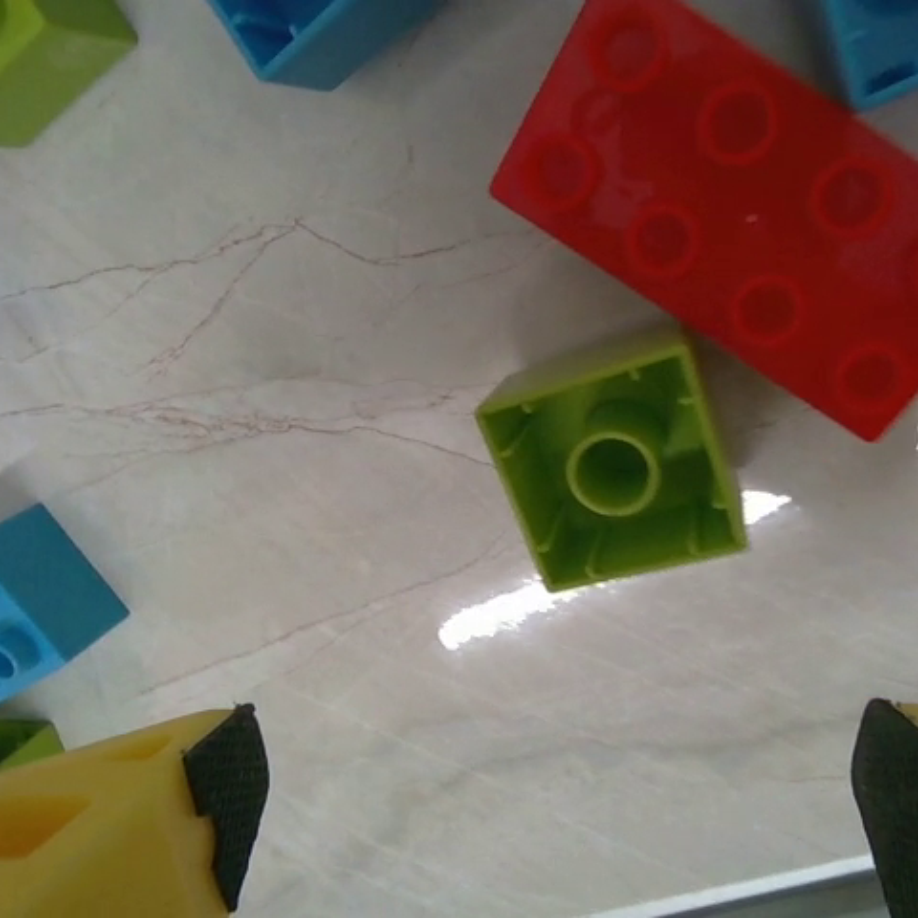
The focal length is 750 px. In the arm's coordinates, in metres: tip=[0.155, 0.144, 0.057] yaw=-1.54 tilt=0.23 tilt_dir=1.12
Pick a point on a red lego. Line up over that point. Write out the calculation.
Red lego: pixel (672, 153)
Where the gripper would land: (612, 559)
Gap right in the picture ~ 0.010 m
Gap up in the picture ~ 0.069 m
Picture right, in the arm's axes = (cos(yaw), sin(yaw)) = (cos(-1.54), sin(-1.54)) = (0.031, -1.000)
Picture up, in the arm's axes = (-sin(yaw), cos(yaw)) = (1.000, 0.031)
Move = gap right * picture right + gap up * picture up = 0.010 * (0.031, -1.000) + 0.069 * (1.000, 0.031) = (0.069, -0.008) m
Target = tip + move = (0.155, 0.144) + (0.069, -0.008) = (0.224, 0.136) m
Distance to move = sqrt(0.069**2 + (-0.008)**2) = 0.069 m
Already lined up (within 0.02 m)? 0.069 >= 0.02, so no
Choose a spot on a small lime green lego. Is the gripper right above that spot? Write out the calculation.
Small lime green lego: pixel (21, 58)
Where the gripper would land: (612, 559)
Gap right in the picture ~ -0.084 m
Gap up in the picture ~ 0.085 m
Picture right, in the arm's axes = (cos(yaw), sin(yaw)) = (cos(-1.54), sin(-1.54)) = (0.031, -1.000)
Picture up, in the arm's axes = (-sin(yaw), cos(yaw)) = (1.000, 0.031)
Move = gap right * picture right + gap up * picture up = -0.084 * (0.031, -1.000) + 0.085 * (1.000, 0.031) = (0.082, 0.087) m
Target = tip + move = (0.155, 0.144) + (0.082, 0.087) = (0.237, 0.231) m
Distance to move = sqrt(0.082**2 + 0.087**2) = 0.120 m
Lined up (within 0.02 m)? 0.120 >= 0.02, so no
